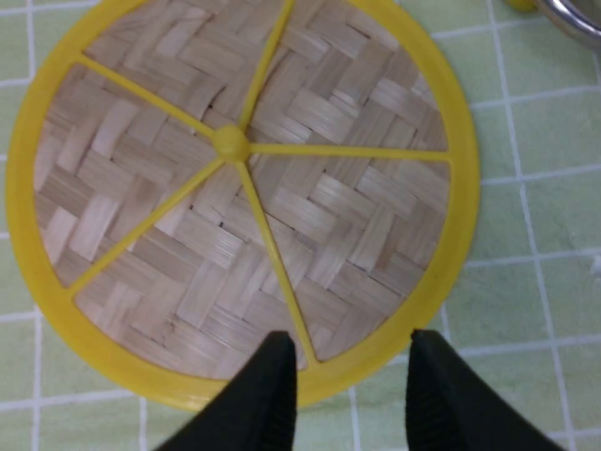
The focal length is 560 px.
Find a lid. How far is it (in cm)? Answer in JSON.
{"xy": [233, 207], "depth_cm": 24.0}
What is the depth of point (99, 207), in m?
0.246
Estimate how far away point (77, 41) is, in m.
0.270
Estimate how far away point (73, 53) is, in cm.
26.8
